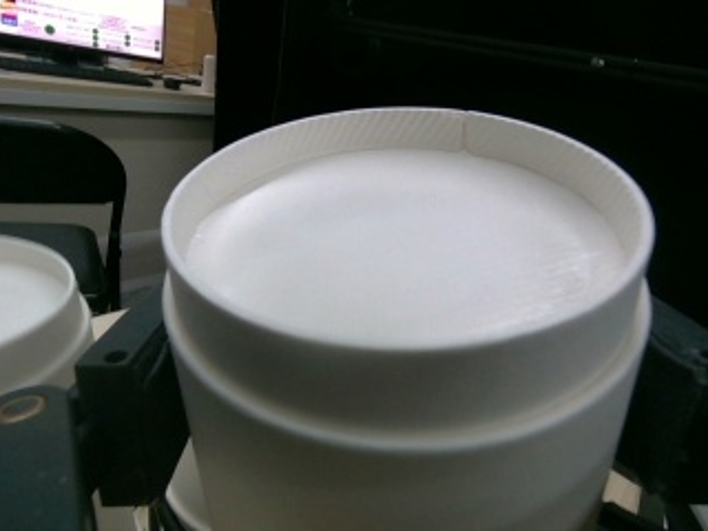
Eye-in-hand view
- which farther point (578, 189) vs point (370, 155): Point (370, 155)
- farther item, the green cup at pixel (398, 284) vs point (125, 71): Can't see any green cup
